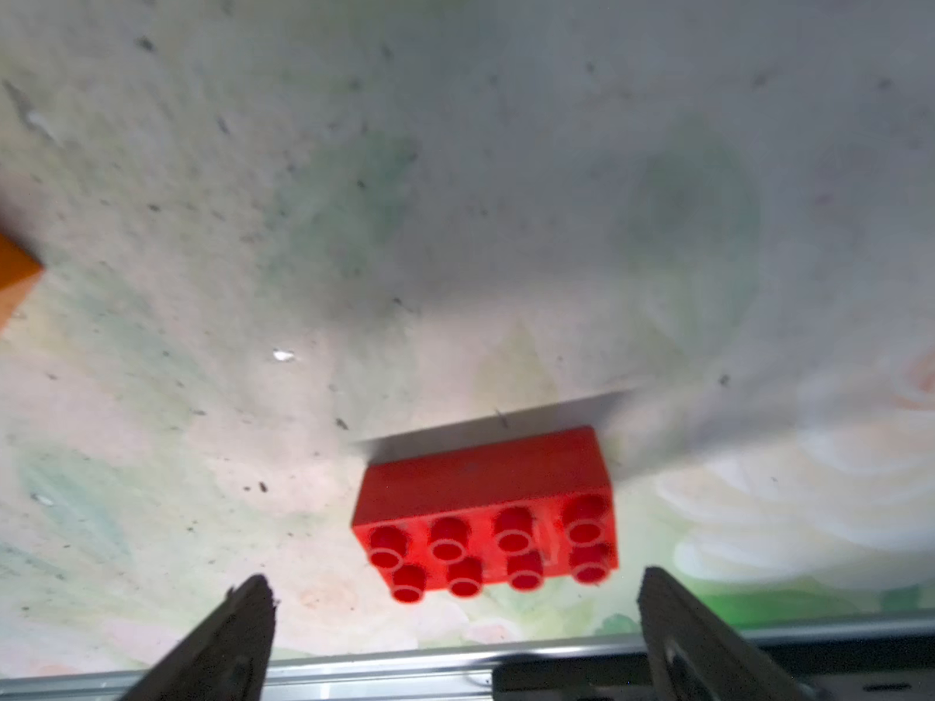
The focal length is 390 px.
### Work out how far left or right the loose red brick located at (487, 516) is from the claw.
Right by 0.4 inches.

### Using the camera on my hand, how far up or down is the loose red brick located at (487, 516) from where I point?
Up by 0.6 inches.

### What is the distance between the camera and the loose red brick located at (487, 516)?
3.7 inches.

